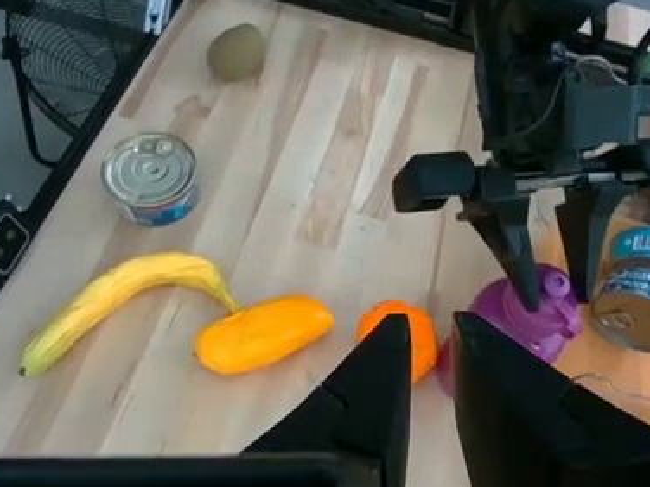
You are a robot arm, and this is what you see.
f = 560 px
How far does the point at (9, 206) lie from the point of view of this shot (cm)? Estimated at 52 centimetres.
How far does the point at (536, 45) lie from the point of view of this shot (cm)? 32 centimetres or so.
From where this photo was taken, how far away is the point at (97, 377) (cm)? 49 centimetres or so.
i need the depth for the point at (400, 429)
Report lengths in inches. About 3 inches.
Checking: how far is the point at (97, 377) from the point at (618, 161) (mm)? About 440 millimetres.
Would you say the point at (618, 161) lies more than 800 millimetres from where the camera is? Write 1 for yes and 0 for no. 0
